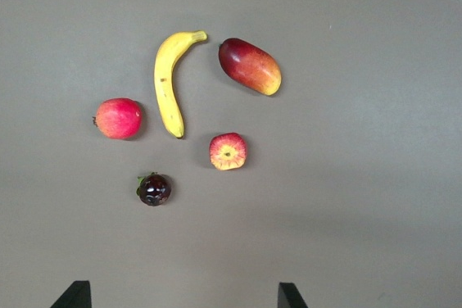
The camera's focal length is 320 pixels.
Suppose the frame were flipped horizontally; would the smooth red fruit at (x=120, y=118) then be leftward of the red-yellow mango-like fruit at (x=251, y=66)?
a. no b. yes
a
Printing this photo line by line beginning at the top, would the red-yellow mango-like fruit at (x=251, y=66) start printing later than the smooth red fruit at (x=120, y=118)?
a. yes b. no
b
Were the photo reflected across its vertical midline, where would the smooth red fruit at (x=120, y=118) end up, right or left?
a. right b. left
a
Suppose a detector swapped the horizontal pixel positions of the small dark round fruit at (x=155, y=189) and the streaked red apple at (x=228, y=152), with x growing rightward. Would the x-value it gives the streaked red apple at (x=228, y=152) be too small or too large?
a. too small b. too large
a
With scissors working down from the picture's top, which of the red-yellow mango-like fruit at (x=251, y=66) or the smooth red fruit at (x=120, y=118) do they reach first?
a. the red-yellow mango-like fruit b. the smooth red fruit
a
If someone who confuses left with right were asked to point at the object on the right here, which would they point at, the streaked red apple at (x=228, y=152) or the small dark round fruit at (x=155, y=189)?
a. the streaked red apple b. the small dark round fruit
b
